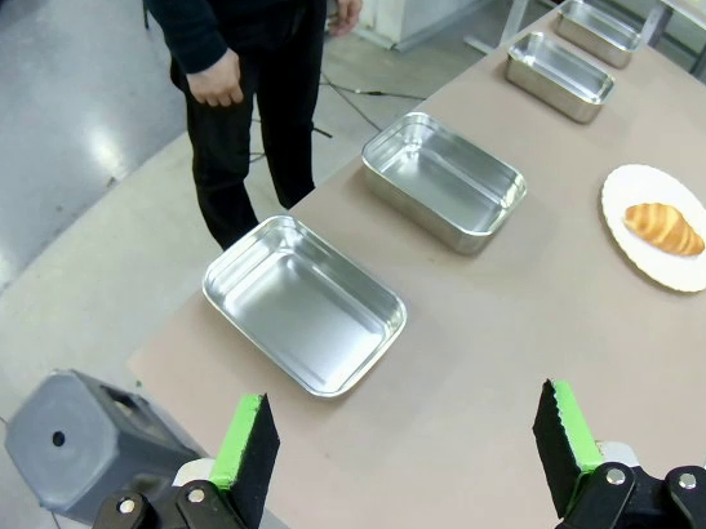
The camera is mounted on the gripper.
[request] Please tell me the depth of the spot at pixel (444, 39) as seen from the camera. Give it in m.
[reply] That's 2.271 m.
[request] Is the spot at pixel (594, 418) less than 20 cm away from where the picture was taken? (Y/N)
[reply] N
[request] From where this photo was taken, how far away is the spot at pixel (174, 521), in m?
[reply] Looks like 0.090 m.
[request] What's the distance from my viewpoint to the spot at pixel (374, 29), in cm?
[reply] About 218.5 cm from the camera.
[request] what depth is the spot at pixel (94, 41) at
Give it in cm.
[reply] Looks like 225.8 cm.
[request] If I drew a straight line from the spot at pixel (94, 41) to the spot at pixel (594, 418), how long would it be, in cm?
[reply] About 295.0 cm apart.
